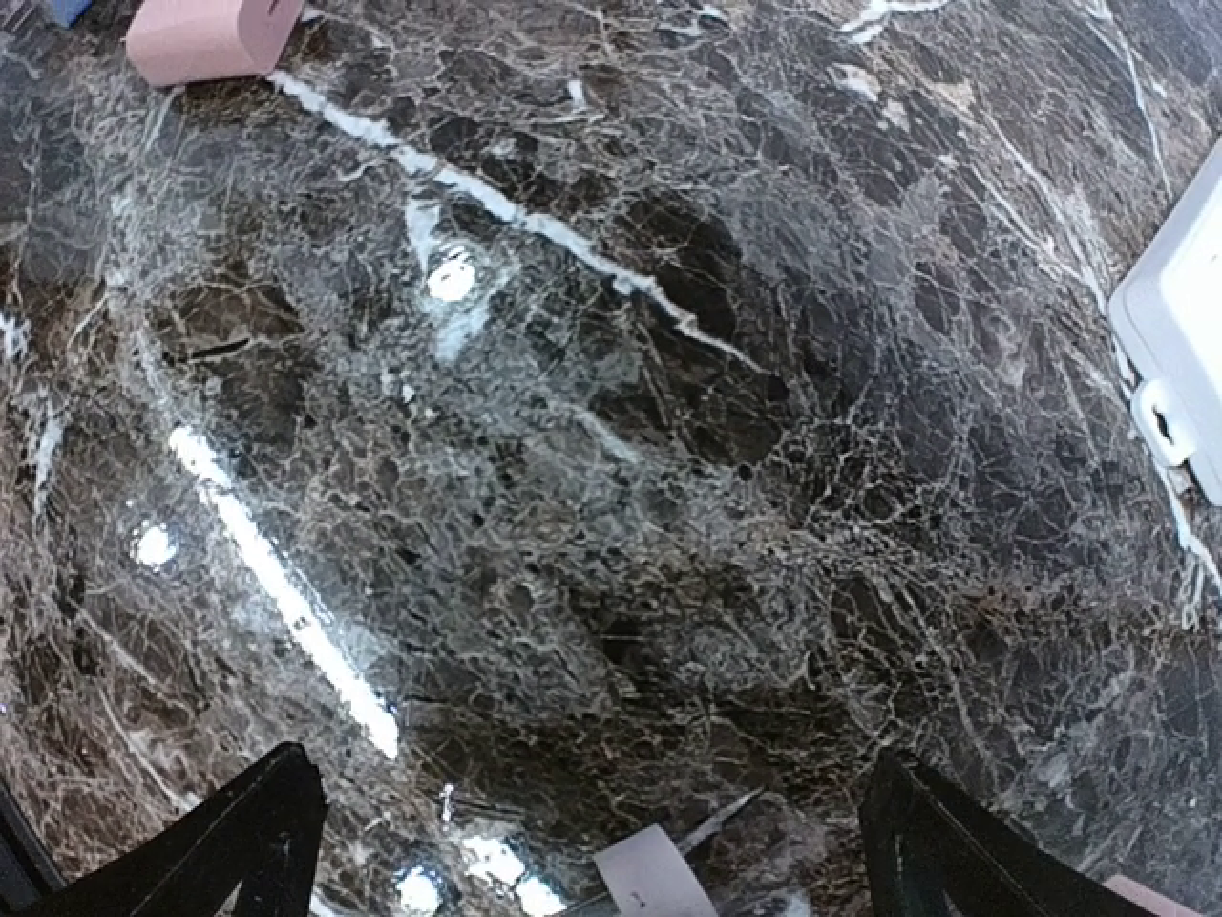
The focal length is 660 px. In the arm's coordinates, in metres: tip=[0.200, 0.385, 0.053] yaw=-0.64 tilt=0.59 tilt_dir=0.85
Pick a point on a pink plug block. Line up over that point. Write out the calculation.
Pink plug block: at (180, 39)
Where the gripper would land: (586, 727)
Error right in the picture ≈ -0.113 m
Error up in the picture ≈ 0.174 m
Picture right, in the arm's axes = (cos(yaw), sin(yaw)) = (cos(-0.64), sin(-0.64)) = (0.802, -0.597)
Picture up, in the arm's axes = (-sin(yaw), cos(yaw)) = (0.597, 0.802)
Move = error right * picture right + error up * picture up = -0.113 * (0.802, -0.597) + 0.174 * (0.597, 0.802) = (0.013, 0.207) m
New position = tip + move = (0.200, 0.385) + (0.013, 0.207) = (0.213, 0.592) m
Distance to move = sqrt(0.013^2 + 0.207^2) = 0.207 m
Lined up to begin with (within 0.02 m)? 0.207 >= 0.02, so no
